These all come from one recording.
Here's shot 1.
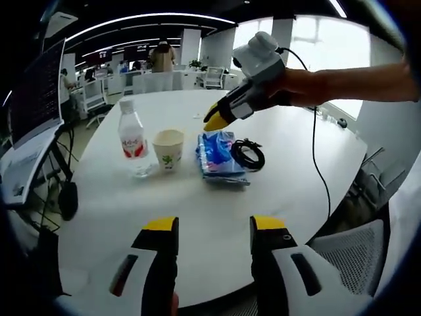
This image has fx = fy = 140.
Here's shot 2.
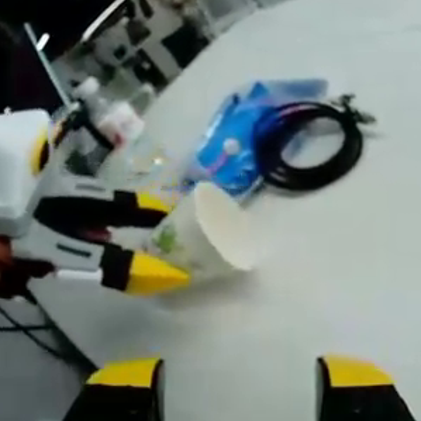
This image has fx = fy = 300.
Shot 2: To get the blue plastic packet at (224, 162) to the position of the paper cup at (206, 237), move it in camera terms 0.4 in to the left, 2.9 in down and 4.1 in back.
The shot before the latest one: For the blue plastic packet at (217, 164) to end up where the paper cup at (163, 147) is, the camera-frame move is 4.2 in to the left, 1.3 in up and 1.9 in back.
